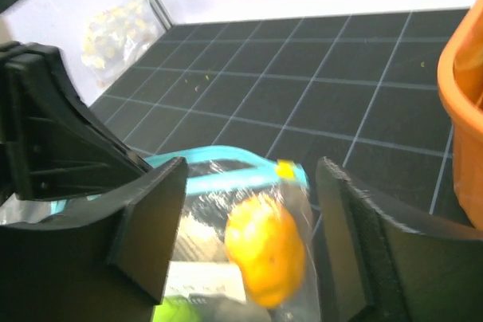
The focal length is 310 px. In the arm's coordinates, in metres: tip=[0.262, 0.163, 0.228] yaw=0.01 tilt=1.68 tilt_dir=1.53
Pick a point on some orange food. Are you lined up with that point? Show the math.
Orange food: pixel (265, 245)
Going straight down, the gripper lands at: (338, 307)
Offset right in the image ≈ -0.027 m
Offset up in the image ≈ 0.008 m
Image right, in the arm's axes = (cos(yaw), sin(yaw)) = (cos(0.01), sin(0.01)) = (1.000, 0.010)
Image up, in the arm's axes = (-sin(yaw), cos(yaw)) = (-0.010, 1.000)
Move = offset right × image right + offset up × image up = -0.027 × (1.000, 0.010) + 0.008 × (-0.010, 1.000) = (-0.027, 0.008) m
Goal = tip + move = (0.262, 0.163) + (-0.027, 0.008) = (0.235, 0.171) m
Length of the move = √((-0.027)² + 0.008²) = 0.028 m
Lined up (within 0.02 m)? 0.028 ≥ 0.02, so no
